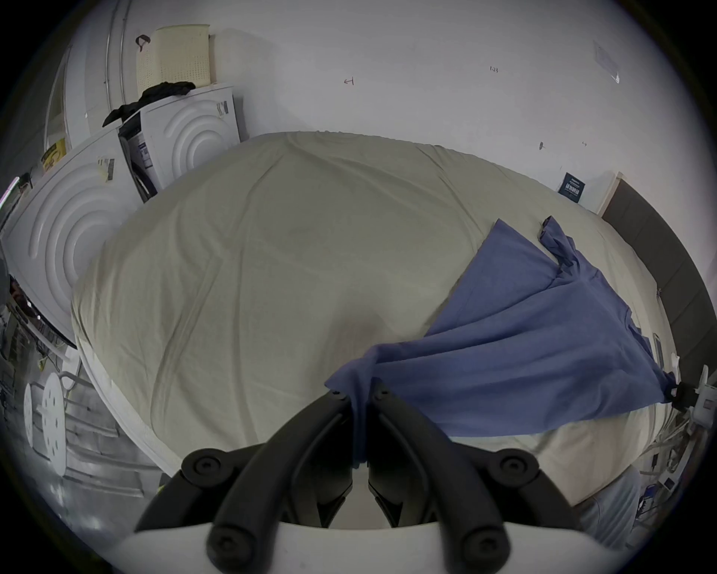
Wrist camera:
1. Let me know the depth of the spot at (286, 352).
approx. 188 millimetres
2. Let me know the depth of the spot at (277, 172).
approx. 442 millimetres
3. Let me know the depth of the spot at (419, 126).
approx. 794 millimetres
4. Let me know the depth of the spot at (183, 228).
approx. 309 millimetres
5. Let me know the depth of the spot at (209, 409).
approx. 143 millimetres
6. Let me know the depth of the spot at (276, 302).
approx. 222 millimetres
